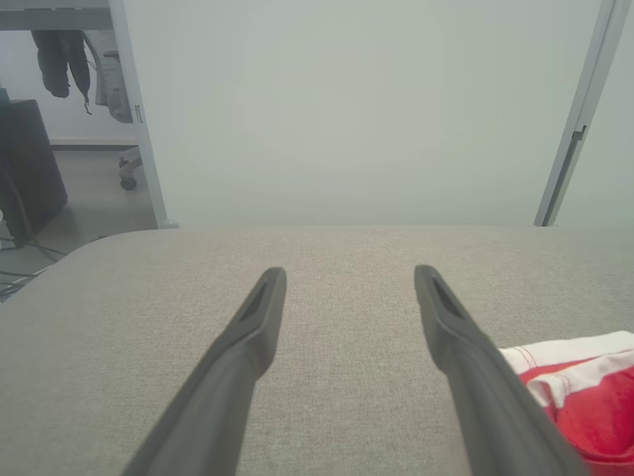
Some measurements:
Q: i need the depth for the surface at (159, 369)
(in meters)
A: The camera is 0.261 m from the surface at (159, 369).
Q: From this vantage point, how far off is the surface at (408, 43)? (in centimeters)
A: The surface at (408, 43) sits about 67.4 cm away.
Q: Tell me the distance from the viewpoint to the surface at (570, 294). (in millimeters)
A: Approximately 320 mm.
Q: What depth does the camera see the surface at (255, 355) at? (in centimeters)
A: Estimated at 7.6 cm.
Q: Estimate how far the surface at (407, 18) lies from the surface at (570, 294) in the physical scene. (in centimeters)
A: Around 61.5 cm.
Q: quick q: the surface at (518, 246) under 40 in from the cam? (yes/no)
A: yes
